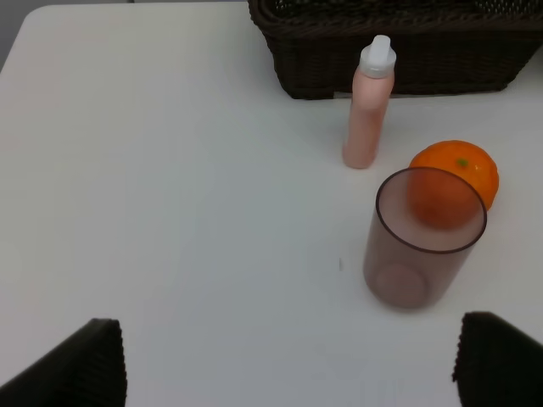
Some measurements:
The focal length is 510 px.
Input: Width across the mauve cup at (428,222), please. Roughly is fine.
Output: 6 centimetres
Input: Measure the dark brown basket at (456,47) to the mauve cup at (428,222), straight line. Roughly is fine.
Output: 19 centimetres
Input: Tell me the width of the pink bottle at (374,75) in the real world. Roughly is fine.
Output: 3 centimetres
Input: Which has the larger distance to the camera, the dark brown basket at (456,47) or the pink bottle at (374,75)?
Output: the dark brown basket
